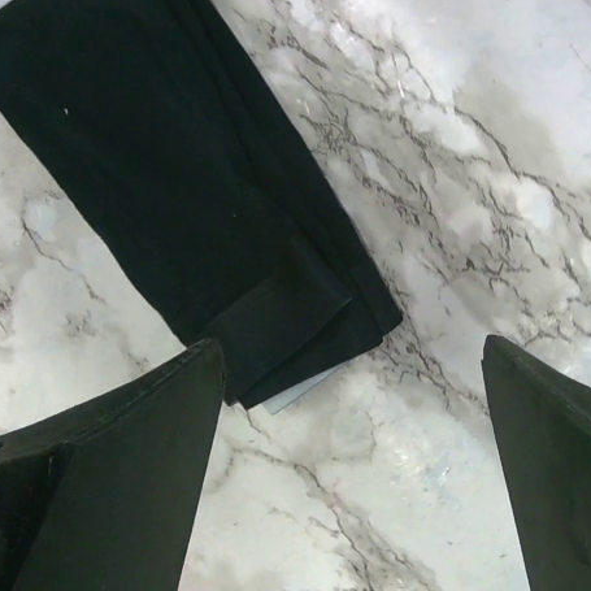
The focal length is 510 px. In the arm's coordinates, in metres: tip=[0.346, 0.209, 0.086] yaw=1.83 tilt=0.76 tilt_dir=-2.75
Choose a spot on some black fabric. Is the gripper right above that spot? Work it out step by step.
Black fabric: pixel (116, 70)
Where the gripper would land: (375, 311)
Error right in the image: about -0.097 m
Error up in the image: about 0.095 m
Image right, in the arm's axes = (cos(yaw), sin(yaw)) = (cos(1.83), sin(1.83)) = (-0.256, 0.967)
Image up, in the arm's axes = (-sin(yaw), cos(yaw)) = (-0.967, -0.256)
Move = error right * image right + error up * image up = -0.097 * (-0.256, 0.967) + 0.095 * (-0.967, -0.256) = (-0.067, -0.118) m
Target = tip + move = (0.346, 0.209) + (-0.067, -0.118) = (0.279, 0.091) m
Length of the move = sqrt((-0.067)^2 + (-0.118)^2) = 0.136 m
Lined up (within 0.02 m)? 0.136 >= 0.02, so no
